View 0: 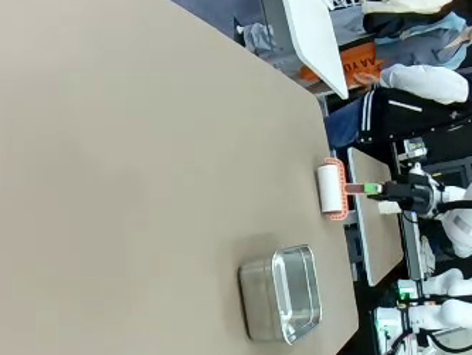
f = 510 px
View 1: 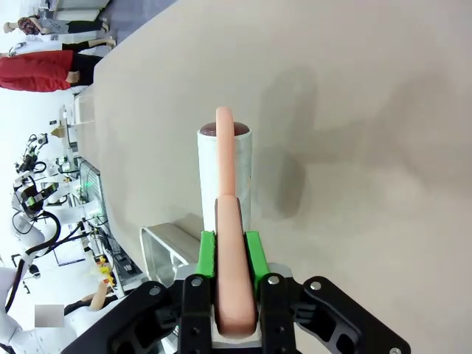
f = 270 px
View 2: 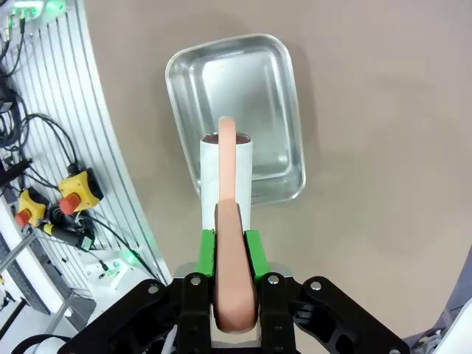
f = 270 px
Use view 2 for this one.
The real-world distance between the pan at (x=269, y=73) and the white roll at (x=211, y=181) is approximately 6.8 in.
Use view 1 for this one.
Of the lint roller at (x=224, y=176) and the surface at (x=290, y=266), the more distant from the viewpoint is the surface at (x=290, y=266).
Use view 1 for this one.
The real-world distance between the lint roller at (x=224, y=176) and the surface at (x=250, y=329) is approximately 3.6 in.
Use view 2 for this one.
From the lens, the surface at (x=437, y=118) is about 11.4 in away.
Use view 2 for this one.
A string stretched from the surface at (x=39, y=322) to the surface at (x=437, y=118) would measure 60.5 in.
